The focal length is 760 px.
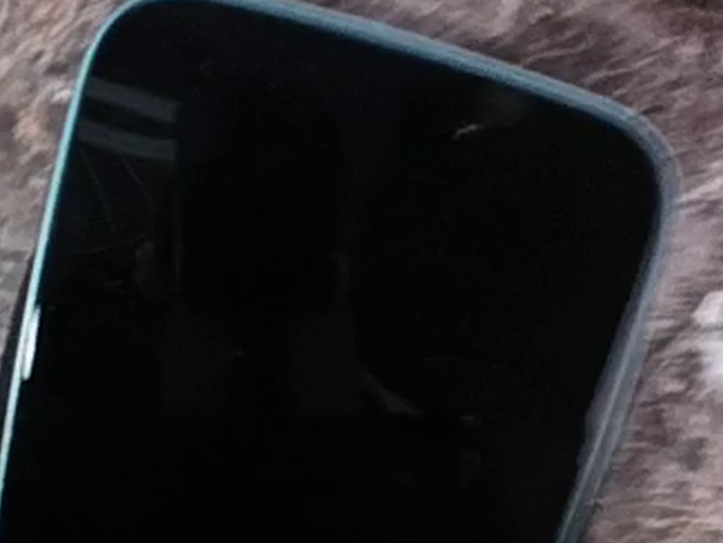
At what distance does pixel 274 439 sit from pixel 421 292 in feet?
0.078

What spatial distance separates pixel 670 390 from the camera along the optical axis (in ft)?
0.359

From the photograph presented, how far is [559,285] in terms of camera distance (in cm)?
8.6

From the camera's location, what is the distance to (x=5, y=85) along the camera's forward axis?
0.093 m

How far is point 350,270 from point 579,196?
0.027 m

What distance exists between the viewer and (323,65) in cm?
8.0

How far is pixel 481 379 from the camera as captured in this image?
0.285 feet

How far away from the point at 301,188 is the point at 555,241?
0.029m

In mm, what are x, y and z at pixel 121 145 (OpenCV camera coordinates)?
(-26, -14, 79)

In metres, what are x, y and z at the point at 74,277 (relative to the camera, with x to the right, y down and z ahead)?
(-0.032, 0.000, 0.080)

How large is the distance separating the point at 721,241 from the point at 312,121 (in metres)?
0.068

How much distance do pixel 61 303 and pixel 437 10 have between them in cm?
6.3

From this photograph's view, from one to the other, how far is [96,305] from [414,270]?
0.117 ft

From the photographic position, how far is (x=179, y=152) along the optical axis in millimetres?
79

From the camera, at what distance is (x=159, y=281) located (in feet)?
0.267

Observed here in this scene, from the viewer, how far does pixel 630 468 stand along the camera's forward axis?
109 millimetres

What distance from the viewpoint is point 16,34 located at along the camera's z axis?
0.093 m

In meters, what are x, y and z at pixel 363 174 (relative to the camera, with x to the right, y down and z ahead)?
(0.000, -0.010, 0.082)
